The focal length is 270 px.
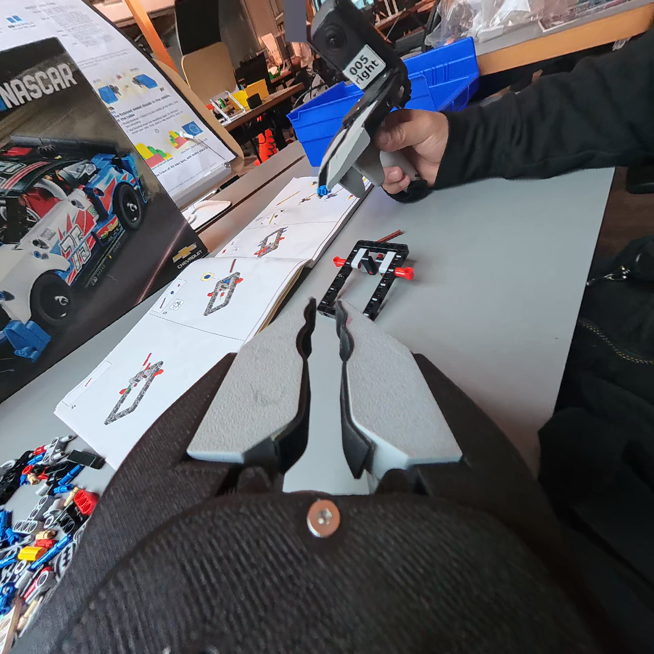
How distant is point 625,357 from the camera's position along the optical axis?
0.510 ft

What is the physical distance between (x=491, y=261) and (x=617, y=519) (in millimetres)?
189

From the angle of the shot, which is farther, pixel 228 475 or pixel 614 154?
pixel 614 154

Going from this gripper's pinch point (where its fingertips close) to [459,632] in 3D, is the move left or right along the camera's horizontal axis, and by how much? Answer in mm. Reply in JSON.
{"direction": "right", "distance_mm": 19}

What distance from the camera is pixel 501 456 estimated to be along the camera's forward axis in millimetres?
64

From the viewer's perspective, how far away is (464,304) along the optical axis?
0.719 ft

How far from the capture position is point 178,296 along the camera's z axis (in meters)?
0.359

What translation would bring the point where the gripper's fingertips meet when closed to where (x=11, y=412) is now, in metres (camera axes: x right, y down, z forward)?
(-0.362, 0.114, 0.163)

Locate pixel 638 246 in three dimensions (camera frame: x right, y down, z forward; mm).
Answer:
(240, -62, 212)

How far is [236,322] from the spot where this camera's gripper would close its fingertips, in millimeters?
169

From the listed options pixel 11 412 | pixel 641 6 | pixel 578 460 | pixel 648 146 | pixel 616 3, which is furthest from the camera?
pixel 616 3

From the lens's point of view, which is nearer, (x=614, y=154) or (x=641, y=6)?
(x=614, y=154)

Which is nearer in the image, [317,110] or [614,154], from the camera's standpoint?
[614,154]

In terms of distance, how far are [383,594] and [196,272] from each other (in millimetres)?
402

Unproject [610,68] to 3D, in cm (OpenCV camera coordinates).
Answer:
(26.4, -24.1, 25.5)

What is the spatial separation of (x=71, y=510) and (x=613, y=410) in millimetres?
350

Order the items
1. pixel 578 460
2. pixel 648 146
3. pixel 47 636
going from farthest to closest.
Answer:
pixel 648 146, pixel 578 460, pixel 47 636

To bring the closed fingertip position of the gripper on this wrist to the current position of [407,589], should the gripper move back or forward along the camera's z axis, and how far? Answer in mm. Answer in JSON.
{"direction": "back", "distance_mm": 110}

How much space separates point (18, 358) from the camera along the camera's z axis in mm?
337

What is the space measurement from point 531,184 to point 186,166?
541mm

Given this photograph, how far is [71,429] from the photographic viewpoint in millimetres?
266

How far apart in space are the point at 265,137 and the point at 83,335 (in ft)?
7.204

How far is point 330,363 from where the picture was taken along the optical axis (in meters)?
0.221

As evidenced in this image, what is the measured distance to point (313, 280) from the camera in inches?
12.13

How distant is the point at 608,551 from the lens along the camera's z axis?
0.377ft

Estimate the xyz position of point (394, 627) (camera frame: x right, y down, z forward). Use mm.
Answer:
(9, 42, 39)

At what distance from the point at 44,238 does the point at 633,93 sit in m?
0.623
